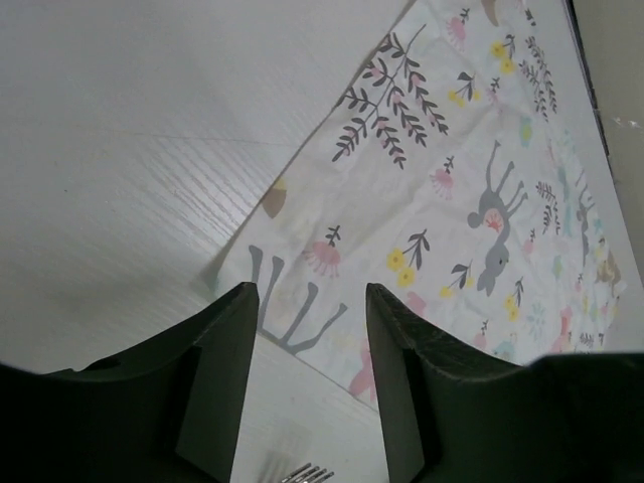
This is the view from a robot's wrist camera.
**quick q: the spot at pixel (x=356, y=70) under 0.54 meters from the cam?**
yes

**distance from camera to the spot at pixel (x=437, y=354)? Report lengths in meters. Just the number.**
0.079

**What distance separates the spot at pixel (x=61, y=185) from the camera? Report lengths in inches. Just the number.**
5.5

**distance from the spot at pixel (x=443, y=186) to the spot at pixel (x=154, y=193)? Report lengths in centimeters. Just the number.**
19.6

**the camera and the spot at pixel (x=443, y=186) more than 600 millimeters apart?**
no

